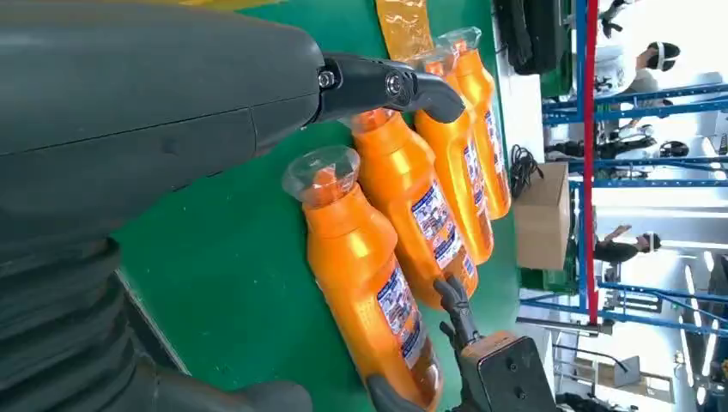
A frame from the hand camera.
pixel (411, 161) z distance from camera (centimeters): 33.5
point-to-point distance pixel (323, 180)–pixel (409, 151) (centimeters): 10.0
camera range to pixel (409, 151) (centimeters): 33.4
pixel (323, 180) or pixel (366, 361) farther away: pixel (366, 361)
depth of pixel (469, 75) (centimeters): 49.6
